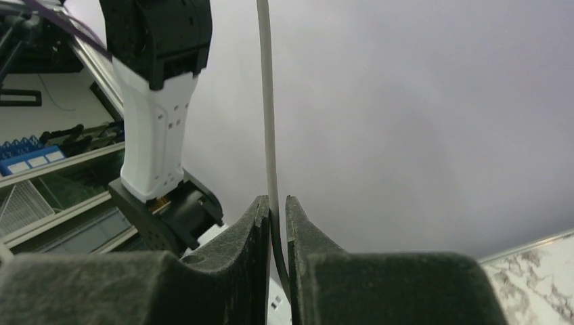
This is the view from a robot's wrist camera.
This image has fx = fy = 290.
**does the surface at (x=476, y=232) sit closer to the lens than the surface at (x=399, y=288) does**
no

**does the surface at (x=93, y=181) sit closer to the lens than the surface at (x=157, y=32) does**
no

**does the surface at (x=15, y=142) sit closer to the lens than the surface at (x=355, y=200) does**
no

